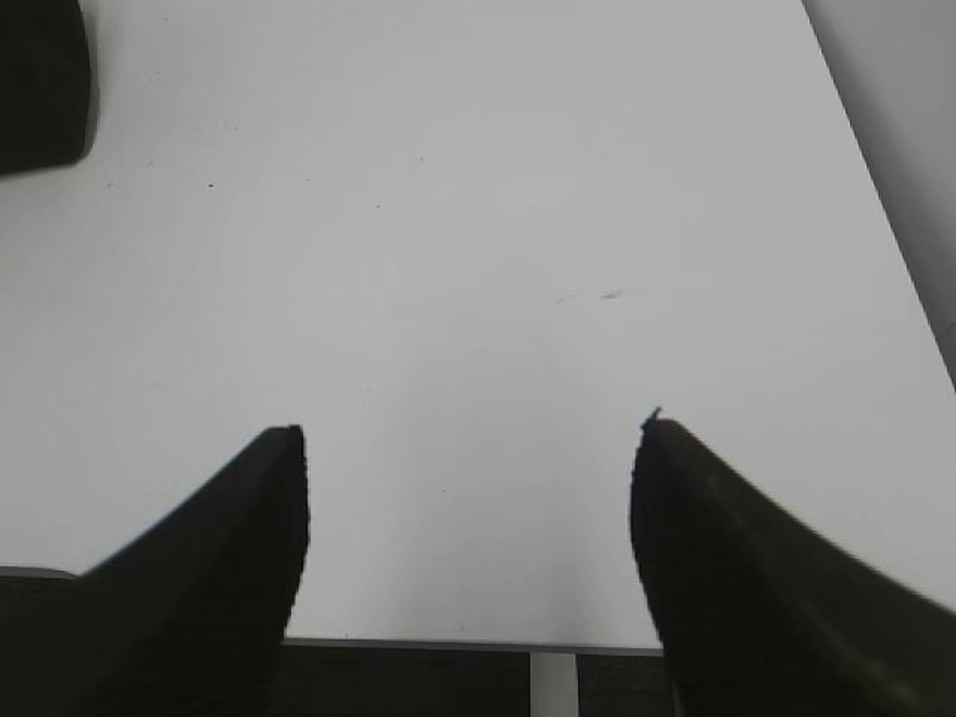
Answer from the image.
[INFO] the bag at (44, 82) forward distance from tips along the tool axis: 30.5 centimetres.
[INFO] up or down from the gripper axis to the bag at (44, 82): Up.
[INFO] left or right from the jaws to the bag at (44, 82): Left.
